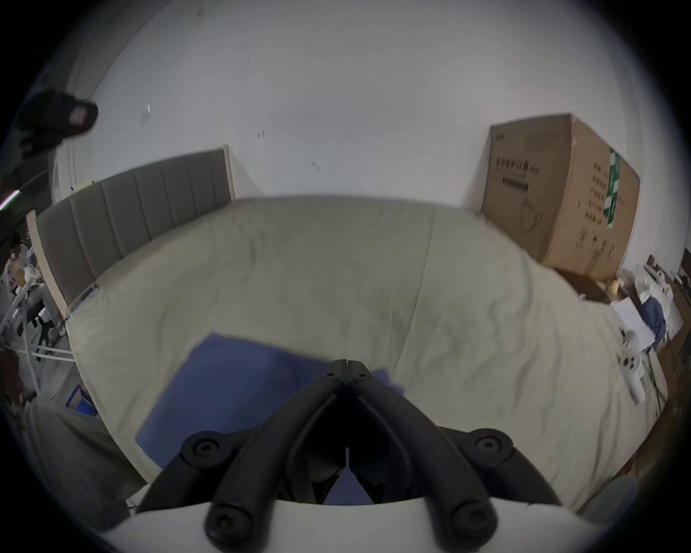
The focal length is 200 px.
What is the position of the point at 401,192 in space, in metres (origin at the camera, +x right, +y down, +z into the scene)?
(0.298, -0.446, 0.993)

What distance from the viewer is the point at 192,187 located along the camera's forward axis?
2.630 ft

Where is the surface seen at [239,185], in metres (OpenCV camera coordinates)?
(-0.685, -0.592, 1.134)

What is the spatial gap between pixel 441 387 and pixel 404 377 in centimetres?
4.3

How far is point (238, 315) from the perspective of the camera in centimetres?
28.2

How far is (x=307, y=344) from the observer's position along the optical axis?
0.806ft

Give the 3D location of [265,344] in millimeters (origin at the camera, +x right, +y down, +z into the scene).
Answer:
(-102, 86, 240)

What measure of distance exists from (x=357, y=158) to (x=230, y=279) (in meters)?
0.89

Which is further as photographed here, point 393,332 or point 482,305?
point 482,305

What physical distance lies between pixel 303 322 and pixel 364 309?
91 millimetres

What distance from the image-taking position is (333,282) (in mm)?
360

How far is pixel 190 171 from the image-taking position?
2.507 ft

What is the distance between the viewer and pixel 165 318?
26.2 centimetres

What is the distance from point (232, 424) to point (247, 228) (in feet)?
2.01

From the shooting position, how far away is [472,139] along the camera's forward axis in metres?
0.75

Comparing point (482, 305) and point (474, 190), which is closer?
point (482, 305)

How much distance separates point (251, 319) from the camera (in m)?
0.28

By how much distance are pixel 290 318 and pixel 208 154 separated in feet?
3.84

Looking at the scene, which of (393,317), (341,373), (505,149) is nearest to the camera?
(341,373)

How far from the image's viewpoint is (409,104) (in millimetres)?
734

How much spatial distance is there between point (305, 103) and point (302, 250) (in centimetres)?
92.6

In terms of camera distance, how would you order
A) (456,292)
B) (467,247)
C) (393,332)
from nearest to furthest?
1. (393,332)
2. (456,292)
3. (467,247)

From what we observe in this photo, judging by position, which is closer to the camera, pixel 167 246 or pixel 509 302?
pixel 509 302
